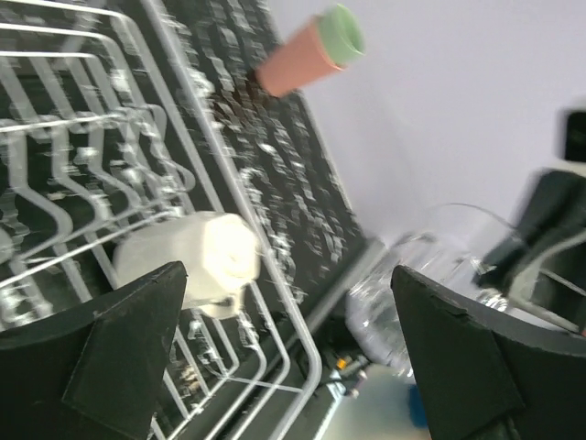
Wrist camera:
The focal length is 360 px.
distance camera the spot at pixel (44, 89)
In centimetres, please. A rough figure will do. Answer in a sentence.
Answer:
The spot at pixel (44, 89) is at a depth of 33 cm.
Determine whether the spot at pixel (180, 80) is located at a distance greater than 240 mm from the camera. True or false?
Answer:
true
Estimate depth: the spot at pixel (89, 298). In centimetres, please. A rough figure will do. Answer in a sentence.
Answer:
The spot at pixel (89, 298) appears at a camera distance of 32 cm.
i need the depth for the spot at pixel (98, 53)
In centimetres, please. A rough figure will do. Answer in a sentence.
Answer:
The camera is separated from the spot at pixel (98, 53) by 38 cm.
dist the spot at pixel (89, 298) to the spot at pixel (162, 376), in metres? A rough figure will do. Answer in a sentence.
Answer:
The straight-line distance between the spot at pixel (89, 298) and the spot at pixel (162, 376) is 0.24 m.
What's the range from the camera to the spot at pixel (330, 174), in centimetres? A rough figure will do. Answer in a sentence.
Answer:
Seen from the camera, the spot at pixel (330, 174) lies at a depth of 72 cm.
